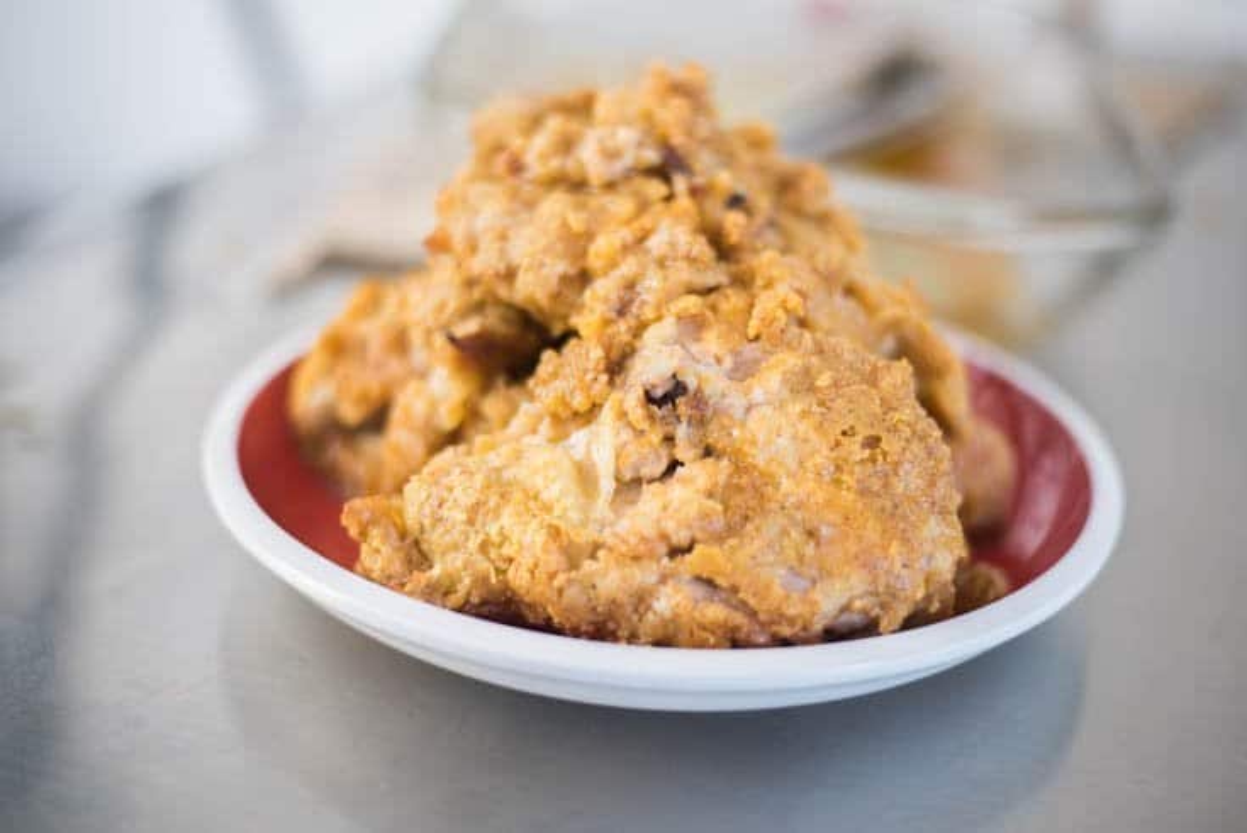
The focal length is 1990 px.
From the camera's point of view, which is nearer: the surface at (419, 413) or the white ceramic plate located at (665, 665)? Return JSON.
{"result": "white ceramic plate located at (665, 665)"}
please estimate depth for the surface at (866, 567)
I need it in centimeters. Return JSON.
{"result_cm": 45.6}
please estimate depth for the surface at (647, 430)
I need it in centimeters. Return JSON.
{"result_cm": 46.9}
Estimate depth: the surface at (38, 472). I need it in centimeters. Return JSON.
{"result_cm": 60.8}
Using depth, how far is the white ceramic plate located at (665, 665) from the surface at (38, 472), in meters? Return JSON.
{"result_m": 0.259}
